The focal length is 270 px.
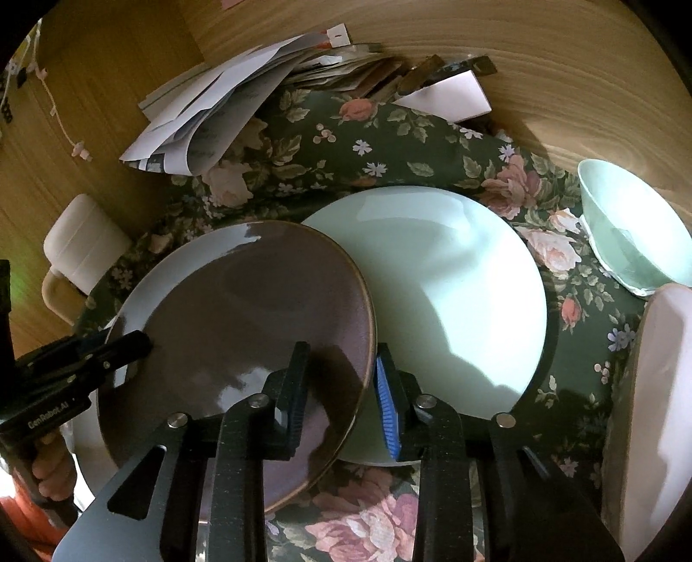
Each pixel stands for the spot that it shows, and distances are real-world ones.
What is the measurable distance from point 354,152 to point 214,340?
148 millimetres

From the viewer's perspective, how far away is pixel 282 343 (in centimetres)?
13.5

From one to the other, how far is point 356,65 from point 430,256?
0.141 metres

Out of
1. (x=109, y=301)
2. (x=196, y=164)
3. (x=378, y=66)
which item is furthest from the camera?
(x=109, y=301)

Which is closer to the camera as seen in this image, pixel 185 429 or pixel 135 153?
pixel 185 429

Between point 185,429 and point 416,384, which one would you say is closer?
point 185,429

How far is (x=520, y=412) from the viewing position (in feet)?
0.330

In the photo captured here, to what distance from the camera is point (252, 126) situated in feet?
0.518

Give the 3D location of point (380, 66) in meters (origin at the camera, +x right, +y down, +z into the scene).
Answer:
(0.033, -0.171, 0.154)

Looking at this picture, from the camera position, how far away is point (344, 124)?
14.6cm

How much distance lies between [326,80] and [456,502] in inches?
8.08

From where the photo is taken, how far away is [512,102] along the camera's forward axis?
15.7 cm

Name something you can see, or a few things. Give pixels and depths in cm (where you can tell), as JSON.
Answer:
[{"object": "pinkish-white dish", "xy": [658, 389]}, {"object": "pale green plate", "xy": [450, 280], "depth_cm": 15.5}, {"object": "pale green bowl", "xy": [627, 228]}]

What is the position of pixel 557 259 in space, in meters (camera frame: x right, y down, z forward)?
(0.151, -0.019, 0.139)

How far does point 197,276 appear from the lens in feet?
0.601

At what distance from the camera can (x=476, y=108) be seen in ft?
0.440

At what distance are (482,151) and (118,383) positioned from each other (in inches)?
12.05

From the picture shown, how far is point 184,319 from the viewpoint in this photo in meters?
0.164
